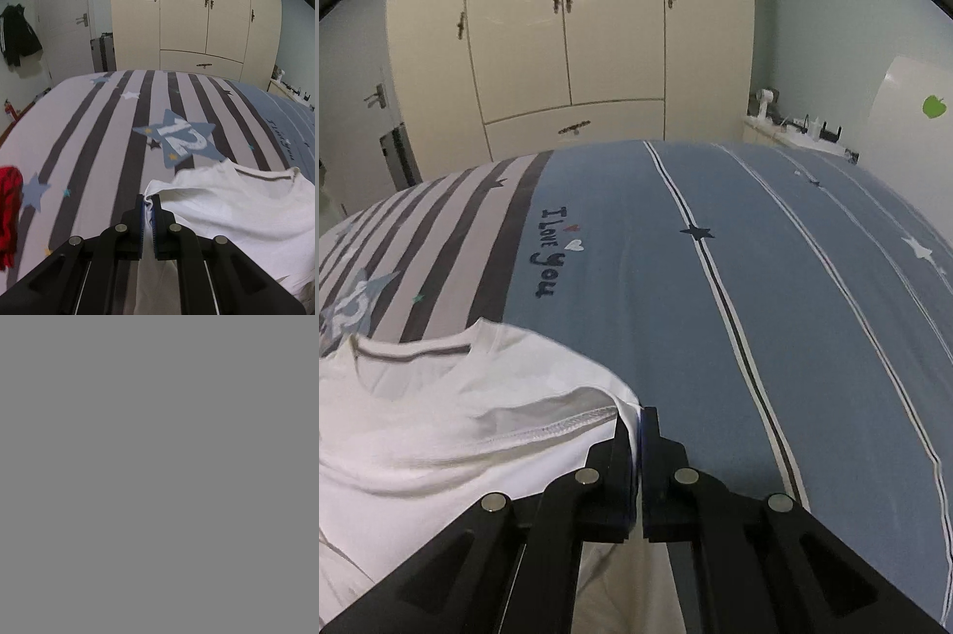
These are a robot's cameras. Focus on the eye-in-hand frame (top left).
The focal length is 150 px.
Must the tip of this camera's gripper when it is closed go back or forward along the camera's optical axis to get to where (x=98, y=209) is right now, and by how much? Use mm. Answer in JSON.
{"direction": "forward", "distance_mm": 98}

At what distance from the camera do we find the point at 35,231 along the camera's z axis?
181 millimetres

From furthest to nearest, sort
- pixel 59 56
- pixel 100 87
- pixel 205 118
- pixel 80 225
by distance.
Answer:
pixel 59 56
pixel 100 87
pixel 205 118
pixel 80 225

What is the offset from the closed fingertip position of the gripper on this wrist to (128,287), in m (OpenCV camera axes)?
(-0.028, 0.148, 0.019)

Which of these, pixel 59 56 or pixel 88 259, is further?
pixel 59 56

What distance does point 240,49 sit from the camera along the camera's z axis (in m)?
0.865

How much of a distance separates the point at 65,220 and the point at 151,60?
3.933 feet

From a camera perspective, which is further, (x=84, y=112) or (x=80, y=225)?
(x=84, y=112)

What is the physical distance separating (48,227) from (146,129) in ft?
1.004

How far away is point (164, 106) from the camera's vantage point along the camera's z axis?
1.393 feet

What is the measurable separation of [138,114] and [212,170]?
0.813 ft

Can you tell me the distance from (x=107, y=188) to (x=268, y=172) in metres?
0.354

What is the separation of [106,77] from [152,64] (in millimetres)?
595

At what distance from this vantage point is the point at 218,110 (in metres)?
0.433

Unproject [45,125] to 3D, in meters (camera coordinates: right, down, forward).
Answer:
(-0.369, -0.108, 0.381)

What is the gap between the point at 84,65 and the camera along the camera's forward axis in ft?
4.721

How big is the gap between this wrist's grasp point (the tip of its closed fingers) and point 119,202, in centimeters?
12.7

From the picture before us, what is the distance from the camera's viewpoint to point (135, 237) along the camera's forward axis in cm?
7.5

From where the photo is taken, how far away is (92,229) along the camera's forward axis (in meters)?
0.203

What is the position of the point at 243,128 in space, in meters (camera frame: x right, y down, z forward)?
(0.254, -0.085, 0.382)

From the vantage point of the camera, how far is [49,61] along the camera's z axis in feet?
4.301

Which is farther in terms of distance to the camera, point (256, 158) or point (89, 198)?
point (256, 158)

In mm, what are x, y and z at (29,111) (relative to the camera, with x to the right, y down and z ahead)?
(-565, -212, 459)

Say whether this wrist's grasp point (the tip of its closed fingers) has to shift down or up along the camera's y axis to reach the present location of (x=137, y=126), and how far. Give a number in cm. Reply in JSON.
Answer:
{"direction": "up", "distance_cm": 11.5}

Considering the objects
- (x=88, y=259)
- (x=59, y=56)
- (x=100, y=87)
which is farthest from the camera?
(x=59, y=56)

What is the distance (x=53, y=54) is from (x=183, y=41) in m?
1.669

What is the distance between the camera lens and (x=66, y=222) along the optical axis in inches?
8.05
